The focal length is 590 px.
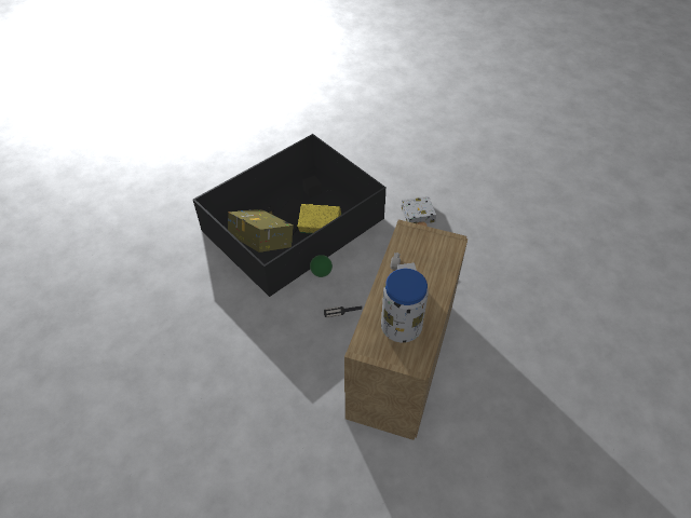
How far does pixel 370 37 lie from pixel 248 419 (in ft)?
5.181

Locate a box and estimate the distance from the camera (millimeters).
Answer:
(419, 209), 1626 millimeters

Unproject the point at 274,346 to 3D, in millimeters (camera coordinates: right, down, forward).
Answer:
(-164, 205, 1384)

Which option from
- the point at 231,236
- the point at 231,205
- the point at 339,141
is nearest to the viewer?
the point at 231,236

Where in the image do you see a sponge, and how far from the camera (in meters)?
[316,217], 1.576 meters

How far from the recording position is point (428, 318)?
3.669 ft

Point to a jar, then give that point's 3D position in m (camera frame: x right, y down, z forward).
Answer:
(404, 304), at (0.100, 0.077, 0.993)

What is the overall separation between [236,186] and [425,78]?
875 millimetres

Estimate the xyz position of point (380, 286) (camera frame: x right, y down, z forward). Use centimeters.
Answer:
(7.0, 5.4, 116.8)

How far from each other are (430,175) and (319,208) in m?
0.387

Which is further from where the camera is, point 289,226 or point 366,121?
point 366,121

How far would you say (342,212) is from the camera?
5.443ft

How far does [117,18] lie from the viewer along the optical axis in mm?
2335

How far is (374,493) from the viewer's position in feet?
3.827

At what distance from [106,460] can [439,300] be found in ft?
2.449

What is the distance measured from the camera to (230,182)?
1580mm

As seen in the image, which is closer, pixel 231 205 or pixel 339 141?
pixel 231 205

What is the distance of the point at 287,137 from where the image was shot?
73.76 inches

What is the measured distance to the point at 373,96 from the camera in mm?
2015

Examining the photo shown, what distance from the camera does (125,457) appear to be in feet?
4.007
